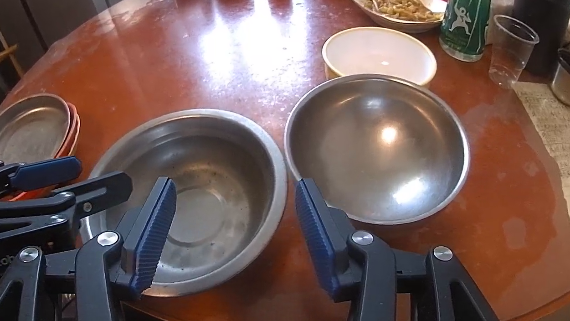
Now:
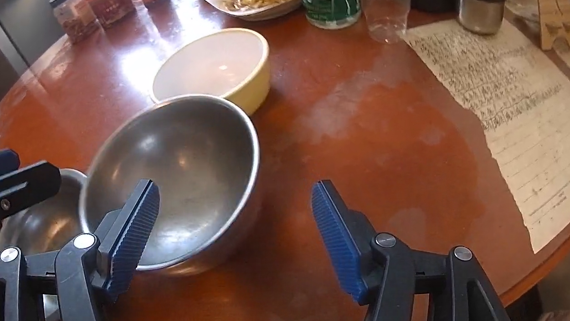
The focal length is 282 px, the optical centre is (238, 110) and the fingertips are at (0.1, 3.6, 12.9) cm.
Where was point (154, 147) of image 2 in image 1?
[343, 109]
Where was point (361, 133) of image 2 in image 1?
[487, 152]
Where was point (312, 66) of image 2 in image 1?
[446, 85]
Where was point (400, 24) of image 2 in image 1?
[511, 75]
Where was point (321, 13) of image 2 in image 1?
[457, 44]
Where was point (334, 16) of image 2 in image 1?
[465, 49]
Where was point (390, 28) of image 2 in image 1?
[504, 75]
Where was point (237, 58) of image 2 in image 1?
[399, 58]
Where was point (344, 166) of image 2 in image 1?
[476, 173]
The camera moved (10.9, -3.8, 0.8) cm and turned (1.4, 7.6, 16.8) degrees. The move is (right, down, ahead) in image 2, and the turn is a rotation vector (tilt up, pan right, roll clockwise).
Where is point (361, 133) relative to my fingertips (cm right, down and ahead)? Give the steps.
Match in image 1: (487, 152)
Lens distortion: too large to triangulate
Depth by eye ≈ 19.9 cm
Right of the camera ≈ 9.3 cm
Down from the camera ≈ 1.8 cm
Offset = (right, down, depth) − fingertips = (9.3, 1.8, 19.9) − (0.1, 3.6, 12.9) = (9.2, -1.8, 7.0) cm
If I closed now, would that point be between the fingertips? no
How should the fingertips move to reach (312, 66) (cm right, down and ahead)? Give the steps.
Match in image 1: (446, 85)
Lens distortion: too large to triangulate
Depth by eye ≈ 27.2 cm
Right of the camera ≈ 7.4 cm
Down from the camera ≈ -4.3 cm
Offset = (right, down, depth) − fingertips = (7.4, -4.3, 27.2) − (0.1, 3.6, 12.9) = (7.3, -7.9, 14.3) cm
If I closed now, would that point be between the fingertips? no
